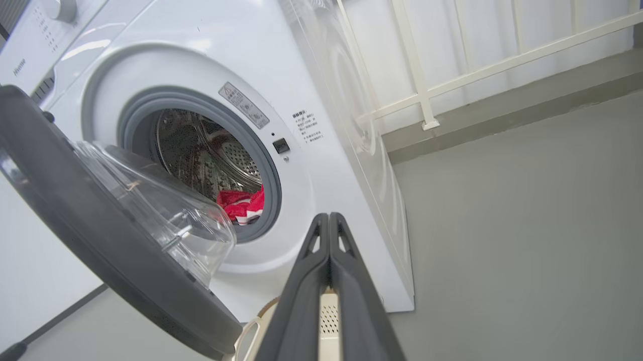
How far does the camera sit from pixel (271, 238)?
Options: 53.3 centimeters | 34.5 centimeters
Answer: 53.3 centimeters
camera distance: pixel (187, 126) less than pixel (63, 157)?
Options: No | Yes
Answer: No
Pixel (102, 194) vs pixel (511, 91): is the first one nearer the camera?
Options: No | Yes
Answer: Yes
Quick sanity check: pixel (416, 98) more than 70 centimeters out from the camera?
Options: No | Yes
Answer: Yes
How far does pixel (379, 37) sit from pixel (187, 126)?
Options: 369.8 centimeters | 174.7 centimeters | 82.5 centimeters
Answer: 82.5 centimeters
What's the 3D distance pixel (271, 238) to pixel (416, 98)?
Options: 135.1 centimeters | 86.9 centimeters | 55.9 centimeters | 210.1 centimeters
Answer: 86.9 centimeters
How far does pixel (379, 37) lie from the point of view of this shot?
Options: 194.4 centimeters | 100.4 centimeters | 376.3 centimeters | 51.9 centimeters
Answer: 100.4 centimeters
